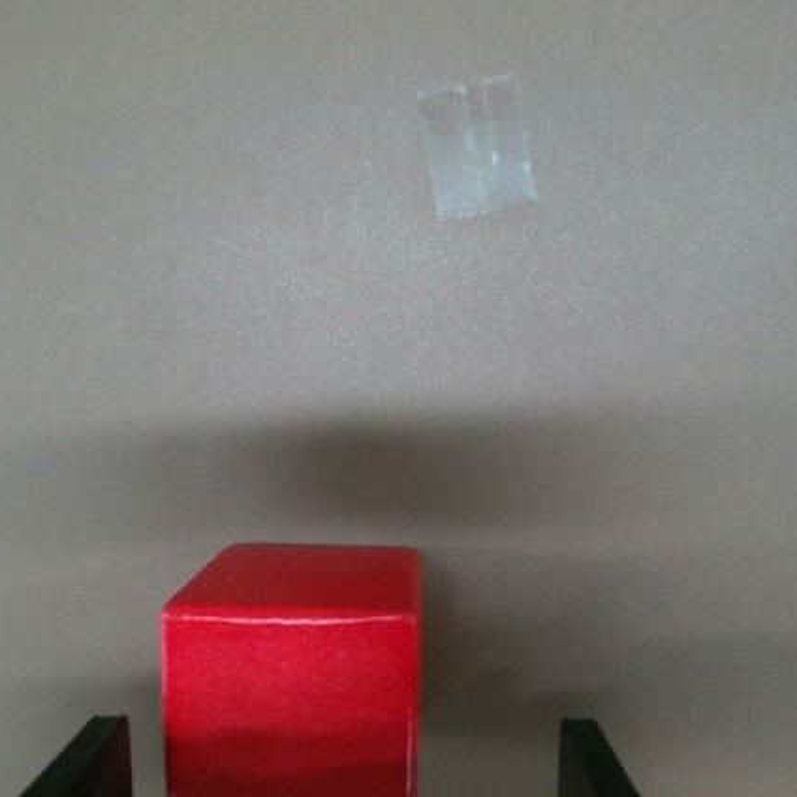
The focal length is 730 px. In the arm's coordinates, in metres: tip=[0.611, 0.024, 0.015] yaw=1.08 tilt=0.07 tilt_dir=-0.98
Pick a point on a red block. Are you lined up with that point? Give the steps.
Red block: at (290, 687)
Where the gripper would land: (347, 734)
Gap right in the picture ~ -0.007 m
Gap up in the picture ~ 0.026 m
Picture right, in the arm's axes = (cos(yaw), sin(yaw)) = (cos(1.08), sin(1.08)) = (0.471, 0.882)
Picture up, in the arm's axes = (-sin(yaw), cos(yaw)) = (-0.882, 0.471)
Move = gap right * picture right + gap up * picture up = -0.007 * (0.471, 0.882) + 0.026 * (-0.882, 0.471) = (-0.026, 0.006) m
Goal = tip + move = (0.611, 0.024) + (-0.026, 0.006) = (0.585, 0.030) m
Distance to move = sqrt((-0.026)**2 + 0.006**2) = 0.027 m
Lined up (within 0.02 m)? 0.027 >= 0.02, so no
